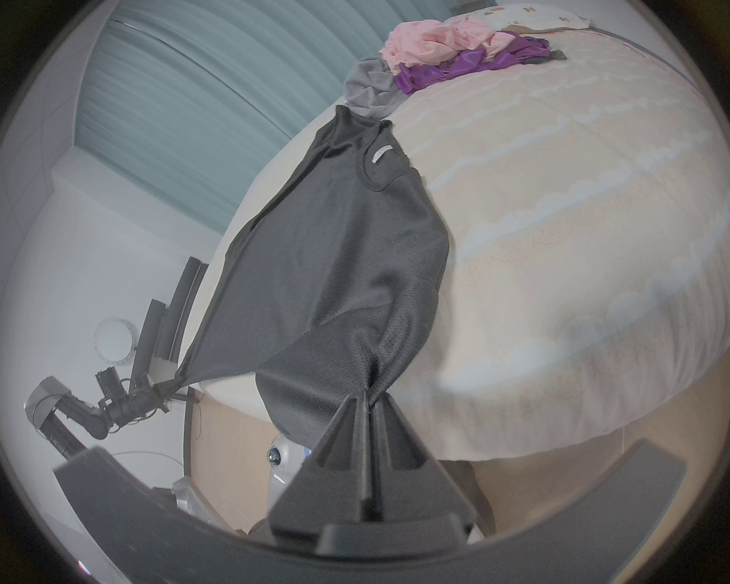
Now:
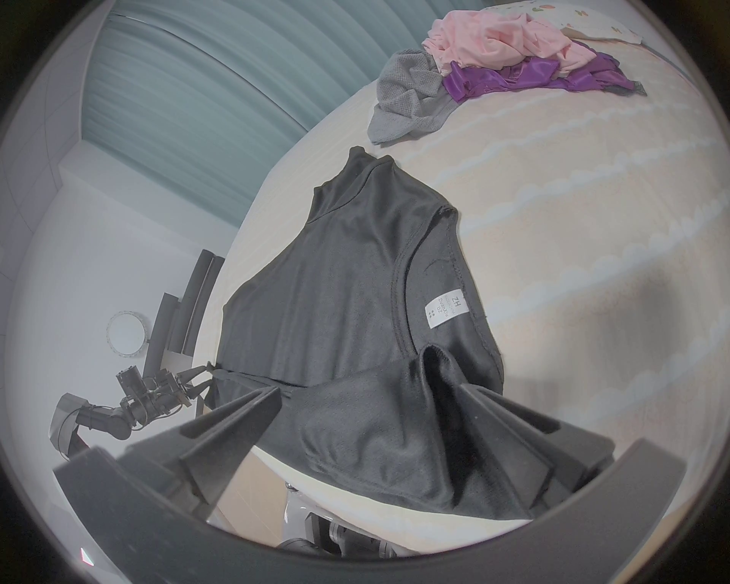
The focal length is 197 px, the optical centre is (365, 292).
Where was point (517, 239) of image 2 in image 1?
[430, 155]
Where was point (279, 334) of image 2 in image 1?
[260, 276]
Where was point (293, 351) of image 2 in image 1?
[270, 280]
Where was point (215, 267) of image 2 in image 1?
[201, 273]
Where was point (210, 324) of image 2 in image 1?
[197, 312]
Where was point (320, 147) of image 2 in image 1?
[302, 146]
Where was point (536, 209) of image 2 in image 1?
[445, 137]
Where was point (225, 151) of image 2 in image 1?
[213, 159]
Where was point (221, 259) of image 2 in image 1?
[206, 265]
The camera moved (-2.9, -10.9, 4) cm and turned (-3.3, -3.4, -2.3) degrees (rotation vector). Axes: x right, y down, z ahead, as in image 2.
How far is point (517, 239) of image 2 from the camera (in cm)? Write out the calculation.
Same point in image 1: (430, 155)
Lens distortion: too large to triangulate
Depth by eye ≈ 12.0 cm
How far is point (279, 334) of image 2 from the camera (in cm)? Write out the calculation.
Same point in image 1: (260, 276)
Lens distortion: too large to triangulate
Depth by eye ≈ 26.1 cm
